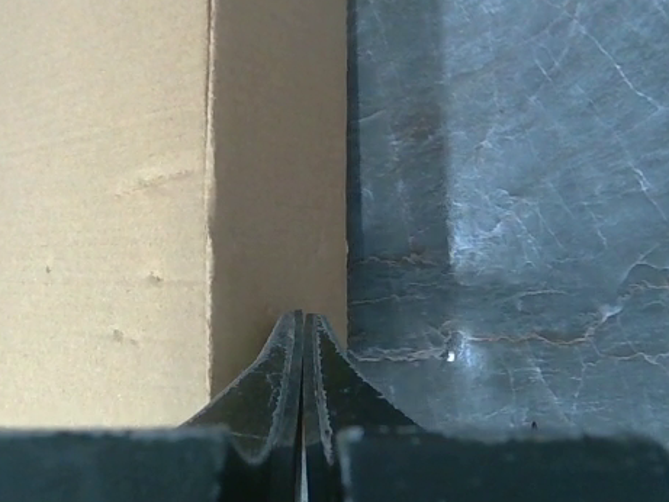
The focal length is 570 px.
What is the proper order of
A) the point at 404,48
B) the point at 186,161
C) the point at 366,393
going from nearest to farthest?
the point at 366,393, the point at 186,161, the point at 404,48

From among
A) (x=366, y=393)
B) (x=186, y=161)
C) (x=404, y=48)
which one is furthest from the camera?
(x=404, y=48)

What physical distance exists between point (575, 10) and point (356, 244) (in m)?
0.10

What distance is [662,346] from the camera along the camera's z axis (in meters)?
0.15

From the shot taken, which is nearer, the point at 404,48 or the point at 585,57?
the point at 585,57

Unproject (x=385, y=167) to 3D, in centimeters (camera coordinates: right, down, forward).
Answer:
(1.7, -2.8, 19.0)

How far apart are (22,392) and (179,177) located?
3.88 inches

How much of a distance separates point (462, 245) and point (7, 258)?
149 millimetres

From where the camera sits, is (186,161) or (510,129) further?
(510,129)

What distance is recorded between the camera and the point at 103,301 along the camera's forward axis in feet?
0.51

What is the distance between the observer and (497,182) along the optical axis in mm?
171

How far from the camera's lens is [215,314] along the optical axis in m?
0.14

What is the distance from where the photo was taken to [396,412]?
8.5 centimetres

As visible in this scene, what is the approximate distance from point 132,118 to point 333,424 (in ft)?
0.35

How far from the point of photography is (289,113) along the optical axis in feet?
0.53

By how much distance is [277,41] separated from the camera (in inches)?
6.11

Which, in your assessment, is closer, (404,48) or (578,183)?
(578,183)

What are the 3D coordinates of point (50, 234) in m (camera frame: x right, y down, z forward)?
(-0.088, -0.005, 0.171)

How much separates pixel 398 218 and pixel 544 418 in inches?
2.96

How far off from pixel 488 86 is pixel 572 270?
0.06 m

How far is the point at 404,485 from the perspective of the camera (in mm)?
32

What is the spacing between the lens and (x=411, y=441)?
3.4 cm

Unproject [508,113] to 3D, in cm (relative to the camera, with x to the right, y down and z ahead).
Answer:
(5.1, -4.0, 16.8)
